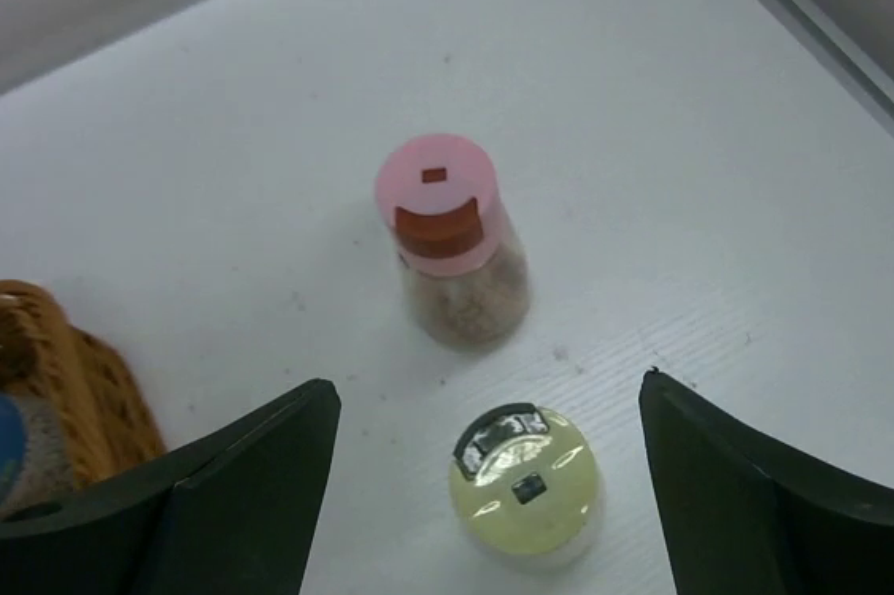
Left or right: where is the wicker tray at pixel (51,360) relative to the jaws? -> left
Left or right: where is the bottle at pixel (435,186) relative to the jaws? -> left
